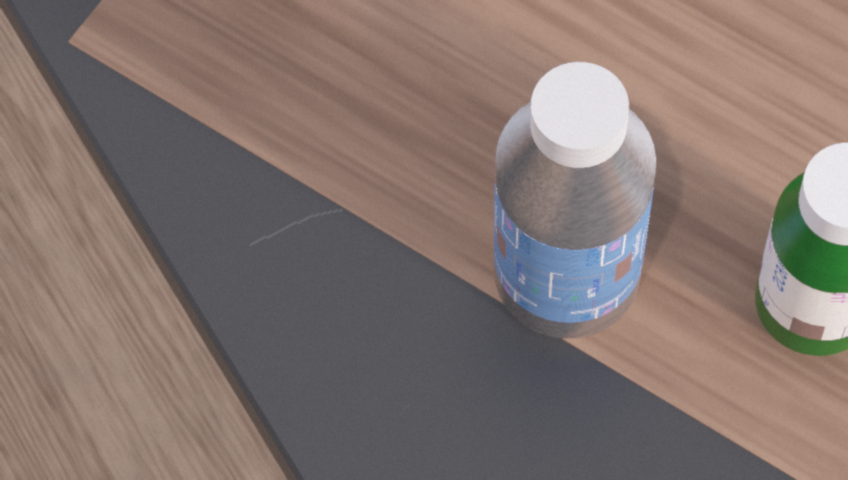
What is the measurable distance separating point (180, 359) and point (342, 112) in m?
0.831

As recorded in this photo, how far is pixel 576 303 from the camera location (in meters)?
0.865

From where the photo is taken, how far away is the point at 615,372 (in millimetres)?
889

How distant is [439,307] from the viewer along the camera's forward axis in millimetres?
900

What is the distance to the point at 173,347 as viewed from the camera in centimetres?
174.6

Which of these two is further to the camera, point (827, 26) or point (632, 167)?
point (827, 26)

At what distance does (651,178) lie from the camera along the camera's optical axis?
2.687ft

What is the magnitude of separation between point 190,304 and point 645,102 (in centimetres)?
18.0

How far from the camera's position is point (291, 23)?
948mm

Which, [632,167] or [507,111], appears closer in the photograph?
[632,167]

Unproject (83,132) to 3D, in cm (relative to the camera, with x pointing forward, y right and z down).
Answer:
(93.9, -12.5, -3.9)

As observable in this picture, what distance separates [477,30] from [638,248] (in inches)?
5.20

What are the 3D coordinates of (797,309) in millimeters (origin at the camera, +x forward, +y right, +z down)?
(860, 125, 23)

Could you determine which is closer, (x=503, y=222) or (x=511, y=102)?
(x=503, y=222)

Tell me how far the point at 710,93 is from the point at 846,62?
52mm

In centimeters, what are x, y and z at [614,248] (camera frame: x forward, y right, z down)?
(83.2, 6.2, 0.3)

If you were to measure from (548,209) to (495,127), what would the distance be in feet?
0.405

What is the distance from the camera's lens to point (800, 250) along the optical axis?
0.829 m

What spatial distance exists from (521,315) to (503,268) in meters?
0.025

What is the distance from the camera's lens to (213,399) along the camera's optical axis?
173.0 cm

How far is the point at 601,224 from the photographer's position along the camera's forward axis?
0.812 m
